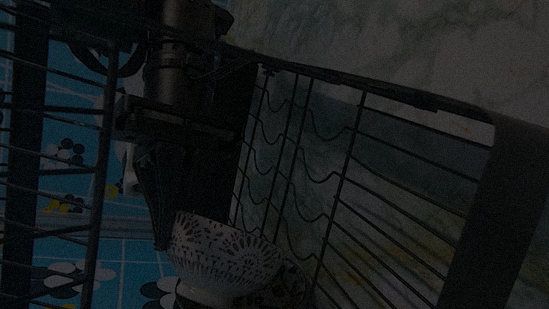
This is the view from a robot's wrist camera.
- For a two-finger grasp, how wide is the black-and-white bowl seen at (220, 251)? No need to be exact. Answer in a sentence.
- A gripper closing on the black-and-white bowl seen at (220, 251) needs an opening of about 9 cm.
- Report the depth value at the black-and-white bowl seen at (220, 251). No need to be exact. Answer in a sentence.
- The black-and-white bowl seen at (220, 251) has a depth from the camera of 30 cm.
